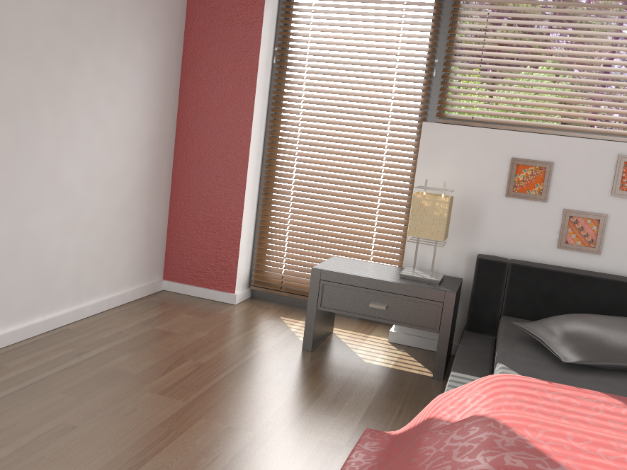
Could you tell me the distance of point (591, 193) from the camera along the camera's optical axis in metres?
3.07

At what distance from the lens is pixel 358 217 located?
3.71 m

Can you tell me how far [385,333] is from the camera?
3.59 metres

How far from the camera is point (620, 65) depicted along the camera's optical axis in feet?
10.5

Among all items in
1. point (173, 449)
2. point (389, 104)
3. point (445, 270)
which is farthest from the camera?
point (389, 104)

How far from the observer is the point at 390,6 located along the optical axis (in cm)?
360

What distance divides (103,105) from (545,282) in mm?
2330

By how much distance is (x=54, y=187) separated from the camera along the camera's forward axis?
2887 mm

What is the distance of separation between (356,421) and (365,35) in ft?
7.42

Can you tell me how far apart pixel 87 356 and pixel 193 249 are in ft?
4.11

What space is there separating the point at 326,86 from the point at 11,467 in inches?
103

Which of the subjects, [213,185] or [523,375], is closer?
[523,375]

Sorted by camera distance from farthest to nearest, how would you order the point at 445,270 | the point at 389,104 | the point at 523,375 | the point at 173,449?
the point at 389,104
the point at 445,270
the point at 523,375
the point at 173,449

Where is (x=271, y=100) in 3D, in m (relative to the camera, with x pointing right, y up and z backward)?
(-0.25, 0.82, -3.80)

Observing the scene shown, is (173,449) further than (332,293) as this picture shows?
No

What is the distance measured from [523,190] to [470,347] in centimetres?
86

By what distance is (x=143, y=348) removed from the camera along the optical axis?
2.90m

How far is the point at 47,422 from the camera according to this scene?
2.11 m

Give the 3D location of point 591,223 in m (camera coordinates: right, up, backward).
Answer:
(1.37, 0.06, -3.09)

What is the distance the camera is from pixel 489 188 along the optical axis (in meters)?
3.22

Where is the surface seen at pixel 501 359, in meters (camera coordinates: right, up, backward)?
(0.71, -0.47, -2.37)

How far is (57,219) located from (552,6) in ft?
9.06

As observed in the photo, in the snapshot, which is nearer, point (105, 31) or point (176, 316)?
point (105, 31)
